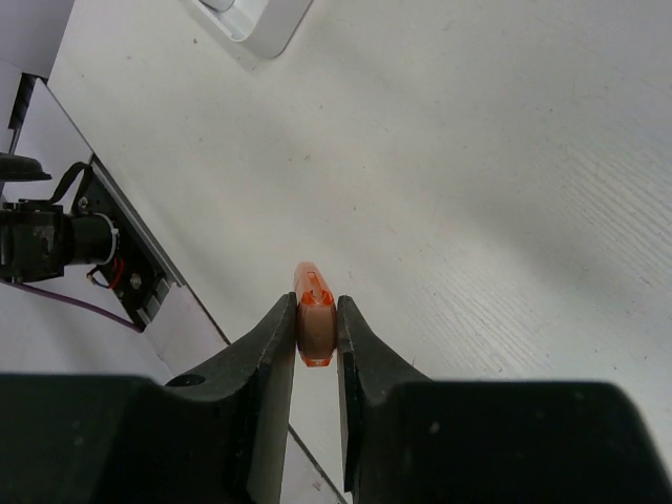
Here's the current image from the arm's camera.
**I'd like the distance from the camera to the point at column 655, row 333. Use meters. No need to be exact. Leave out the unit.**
0.24

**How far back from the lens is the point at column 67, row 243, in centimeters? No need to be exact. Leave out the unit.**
46

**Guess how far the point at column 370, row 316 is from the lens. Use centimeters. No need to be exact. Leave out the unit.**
35

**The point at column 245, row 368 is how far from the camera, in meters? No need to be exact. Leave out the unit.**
0.08

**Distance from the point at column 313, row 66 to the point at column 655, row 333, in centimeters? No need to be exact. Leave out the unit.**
32

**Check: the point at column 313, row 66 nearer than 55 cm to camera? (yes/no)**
Yes.

